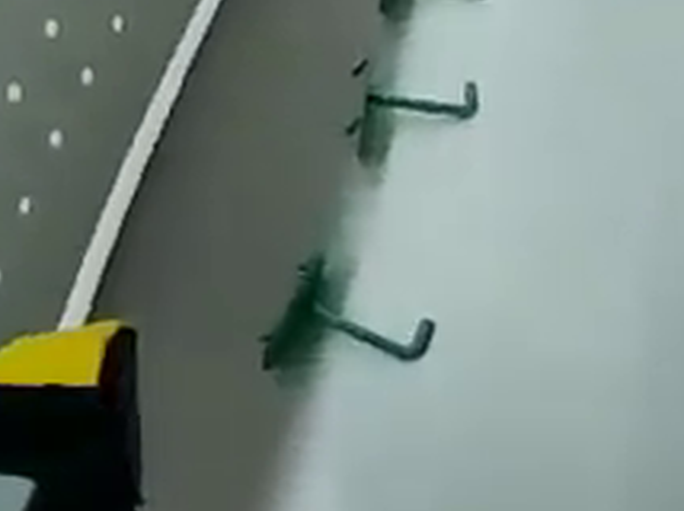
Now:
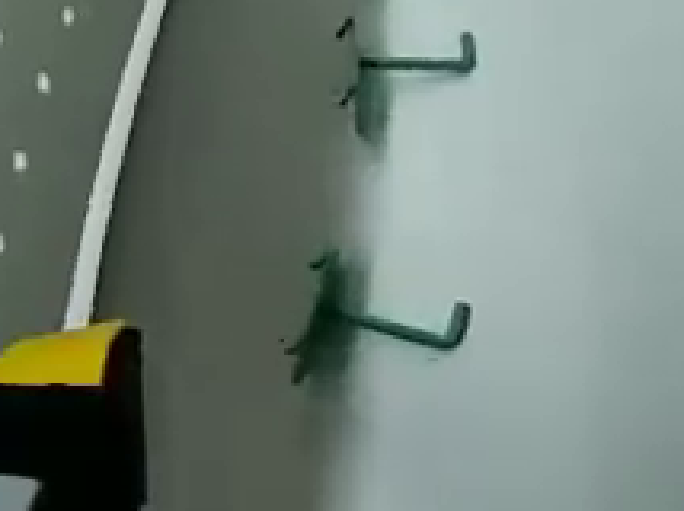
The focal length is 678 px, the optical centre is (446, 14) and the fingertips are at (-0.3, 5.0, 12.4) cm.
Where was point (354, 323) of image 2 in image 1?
[329, 324]
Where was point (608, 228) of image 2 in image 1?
[578, 268]
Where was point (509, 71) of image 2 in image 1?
[509, 119]
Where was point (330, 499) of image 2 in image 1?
[290, 484]
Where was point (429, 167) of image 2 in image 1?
[422, 196]
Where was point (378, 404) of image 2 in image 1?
[341, 400]
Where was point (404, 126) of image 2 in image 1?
[402, 158]
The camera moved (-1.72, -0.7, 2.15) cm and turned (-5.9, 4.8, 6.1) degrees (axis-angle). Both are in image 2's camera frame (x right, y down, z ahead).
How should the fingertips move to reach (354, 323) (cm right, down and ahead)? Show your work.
Match in image 1: (329, 324)
Lens distortion: too large to triangulate
Depth ≈ 17.8 cm
Right of the camera ≈ -2.6 cm
Down from the camera ≈ 8.8 cm
From the fingertips = (right, down, depth) - fingertips = (-2.6, 8.8, 17.8) - (-0.3, 5.0, 12.4) = (-2.3, 3.8, 5.4) cm
Between the fingers? no
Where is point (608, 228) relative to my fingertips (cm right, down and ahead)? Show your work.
Match in image 1: (578, 268)
Lens distortion: noticeable, but triangulation still works here
Without the rotation = (578, 268) rotated by (5.9, -4.8, -6.1) degrees = (538, 177)
Disparity in x = 538 - 608 = -70 px
Pixels from centre = 538 - 446 = 92 px
Depth = (focal length · move right - pixels from centre · move ahead) / disparity = (678 · (-1.72) - 92 · 2.15) / (-70) = (-1166.16 - 197.8) / (-70) = -1363.96 / (-70) = 19.5 cm
Right of the camera ≈ 5.0 cm
Down from the camera ≈ 6.6 cm
From the fingertips = (right, down, depth) - fingertips = (5.0, 6.6, 19.5) - (-0.3, 5.0, 12.4) = (5.3, 1.6, 7.1) cm
Between the fingers? no
